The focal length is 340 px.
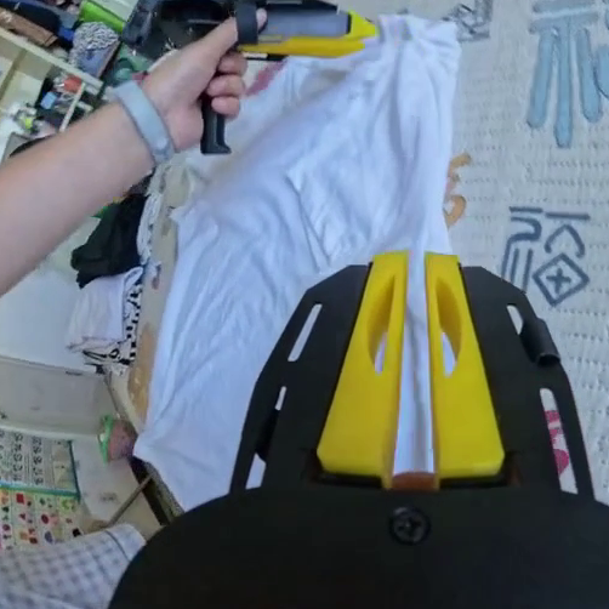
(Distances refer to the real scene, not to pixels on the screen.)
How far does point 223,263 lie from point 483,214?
0.35 meters

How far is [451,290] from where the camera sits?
3.63 inches

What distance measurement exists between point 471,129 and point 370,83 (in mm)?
149

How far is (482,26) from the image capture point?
0.22 m

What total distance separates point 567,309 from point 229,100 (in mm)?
300

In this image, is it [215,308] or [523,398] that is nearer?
[523,398]

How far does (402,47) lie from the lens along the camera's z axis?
27.5cm

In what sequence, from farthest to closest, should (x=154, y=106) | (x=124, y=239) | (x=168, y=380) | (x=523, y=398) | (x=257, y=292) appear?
(x=124, y=239) > (x=168, y=380) > (x=257, y=292) > (x=154, y=106) > (x=523, y=398)

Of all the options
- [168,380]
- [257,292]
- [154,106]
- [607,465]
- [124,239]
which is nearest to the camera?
[607,465]

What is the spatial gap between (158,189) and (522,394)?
0.93 m

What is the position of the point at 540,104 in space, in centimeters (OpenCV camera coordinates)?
(16.1, -14.4, 17.6)

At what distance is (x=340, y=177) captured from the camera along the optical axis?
0.32 m

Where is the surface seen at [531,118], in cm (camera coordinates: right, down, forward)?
(15.4, -13.3, 18.1)

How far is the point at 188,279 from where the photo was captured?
0.55m

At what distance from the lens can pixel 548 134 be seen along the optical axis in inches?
6.73

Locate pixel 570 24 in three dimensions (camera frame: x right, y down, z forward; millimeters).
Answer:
(198, -229, 156)

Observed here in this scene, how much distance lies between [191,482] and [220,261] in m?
0.31

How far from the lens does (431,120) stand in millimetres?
246

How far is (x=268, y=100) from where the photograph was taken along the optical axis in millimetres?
492

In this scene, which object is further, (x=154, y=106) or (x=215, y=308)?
(x=215, y=308)

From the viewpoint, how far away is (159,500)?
5.793 feet

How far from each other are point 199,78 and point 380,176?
0.17 m
